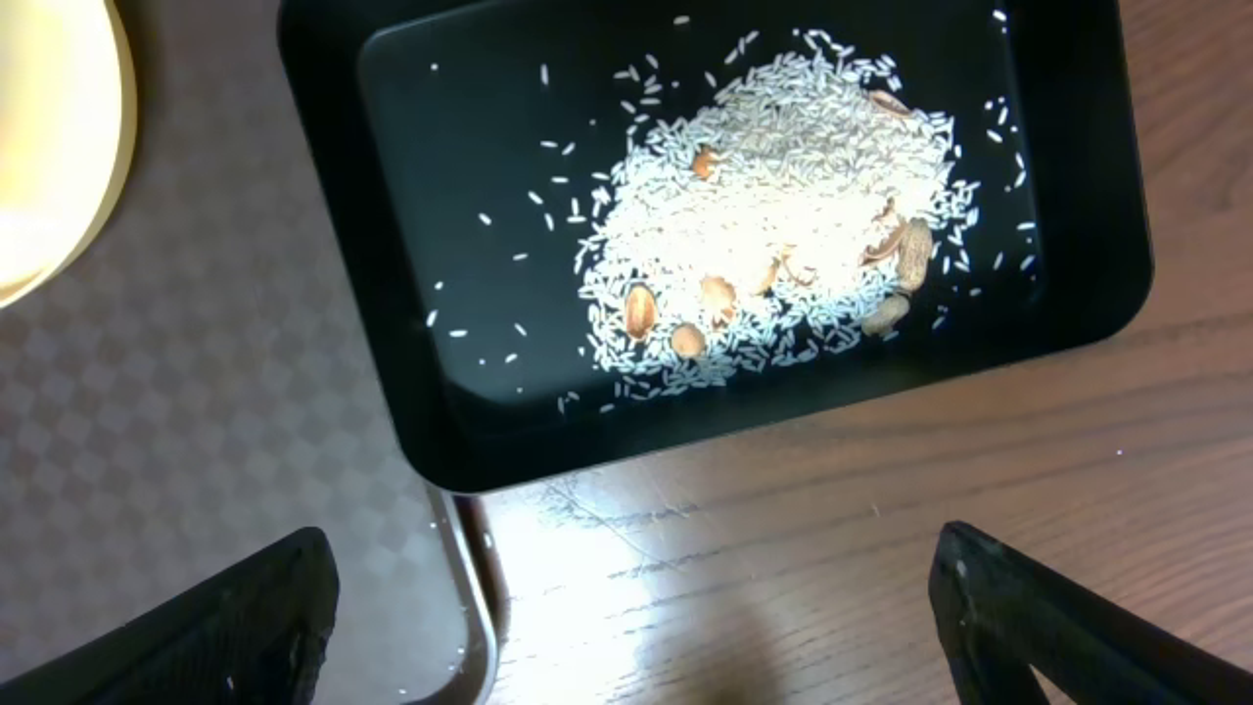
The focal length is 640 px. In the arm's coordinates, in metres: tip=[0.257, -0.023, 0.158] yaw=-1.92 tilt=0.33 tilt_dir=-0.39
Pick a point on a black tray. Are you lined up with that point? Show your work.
Black tray: pixel (392, 294)
Where the gripper would land: (616, 396)
Gap right in the image ≈ -0.085 m
Gap up in the image ≈ 0.041 m
Image right, in the arm's axes = (cos(yaw), sin(yaw)) = (cos(-1.92), sin(-1.92)) = (-0.342, -0.940)
Image up, in the arm's axes = (-sin(yaw), cos(yaw)) = (0.940, -0.342)
Move = gap right × image right + gap up × image up = -0.085 × (-0.342, -0.940) + 0.041 × (0.940, -0.342) = (0.068, 0.066) m
Target = tip + move = (0.257, -0.023) + (0.068, 0.066) = (0.325, 0.043) m
Length of the move = √(0.068² + 0.066²) = 0.095 m
Lined up (within 0.02 m)? 0.095 ≥ 0.02, so no
